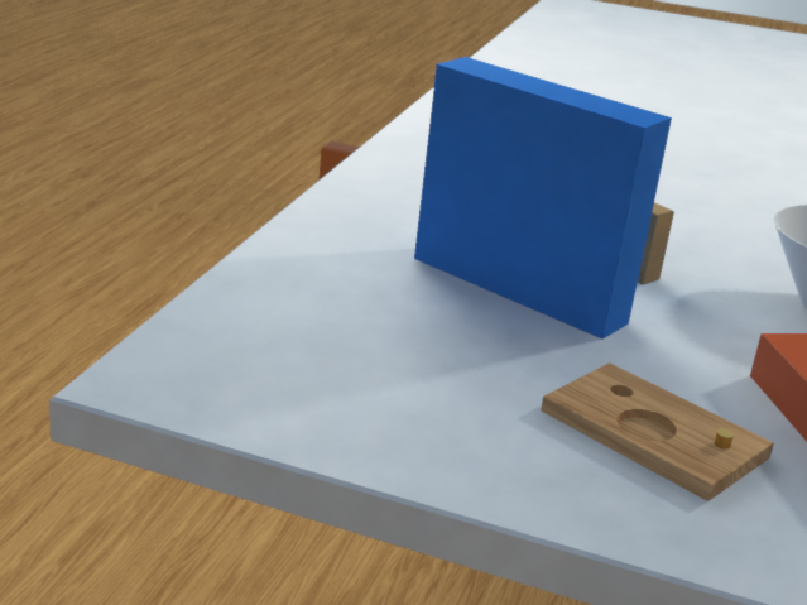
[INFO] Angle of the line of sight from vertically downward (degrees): 64
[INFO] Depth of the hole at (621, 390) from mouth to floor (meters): 0.005
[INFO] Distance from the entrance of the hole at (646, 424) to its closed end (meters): 0.005
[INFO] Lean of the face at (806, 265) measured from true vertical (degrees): 30
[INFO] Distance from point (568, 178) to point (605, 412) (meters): 0.163
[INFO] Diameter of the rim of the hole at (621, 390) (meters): 0.013
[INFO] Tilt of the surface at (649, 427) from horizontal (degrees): 1
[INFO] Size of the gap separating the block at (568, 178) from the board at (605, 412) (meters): 0.049
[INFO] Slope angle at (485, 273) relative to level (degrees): 90
